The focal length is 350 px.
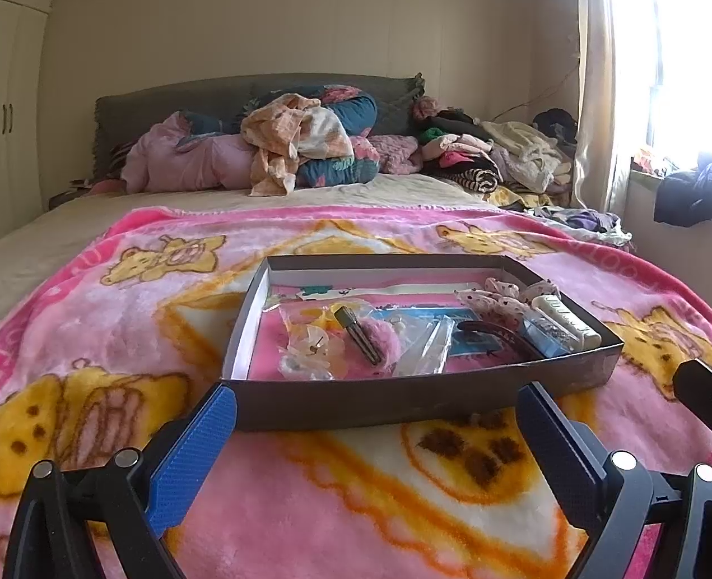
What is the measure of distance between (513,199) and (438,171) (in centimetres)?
41.5

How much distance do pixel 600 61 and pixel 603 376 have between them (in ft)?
6.50

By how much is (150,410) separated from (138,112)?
2.21m

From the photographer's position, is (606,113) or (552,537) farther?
(606,113)

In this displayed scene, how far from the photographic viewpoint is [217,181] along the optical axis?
1192mm

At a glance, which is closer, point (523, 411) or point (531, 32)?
point (523, 411)

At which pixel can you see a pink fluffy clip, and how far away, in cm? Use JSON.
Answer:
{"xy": [374, 341], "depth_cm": 22.2}

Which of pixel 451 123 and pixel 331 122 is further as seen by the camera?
pixel 451 123

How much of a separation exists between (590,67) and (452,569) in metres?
2.18

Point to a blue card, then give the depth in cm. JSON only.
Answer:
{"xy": [469, 343], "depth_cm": 28.9}

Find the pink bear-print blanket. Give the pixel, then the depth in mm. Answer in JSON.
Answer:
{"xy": [317, 525], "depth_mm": 142}

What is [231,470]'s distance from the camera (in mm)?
165

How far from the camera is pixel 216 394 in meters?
0.10

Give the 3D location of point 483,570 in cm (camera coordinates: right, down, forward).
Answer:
(5.9, 13.5, 11.6)

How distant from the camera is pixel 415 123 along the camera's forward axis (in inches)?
74.89

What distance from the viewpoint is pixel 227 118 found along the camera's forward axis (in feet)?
5.70

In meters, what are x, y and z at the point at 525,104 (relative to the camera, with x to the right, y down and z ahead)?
(1.269, -1.419, 2.131)

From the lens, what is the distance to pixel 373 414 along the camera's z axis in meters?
0.20

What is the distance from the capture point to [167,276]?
41.6cm

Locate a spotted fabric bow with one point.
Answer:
[509, 294]

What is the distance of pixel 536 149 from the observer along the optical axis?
1533 mm
